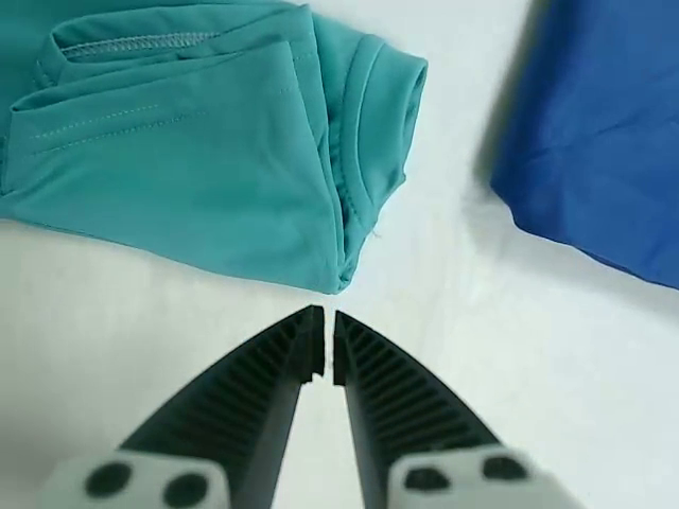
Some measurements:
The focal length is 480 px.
Measured from the camera, the blue shirt at 605,127 is 0.19 meters away.
The direct distance between the blue shirt at 605,127 and the surface at 592,340 works out to 0.10 meters.
From the lens, the surface at 131,70 is about 0.19 meters away.
From the surface at 19,391 to the surface at 122,468 it is 0.19 meters.
Along the camera's viewing axis, the surface at 462,156 is 0.21 meters out.
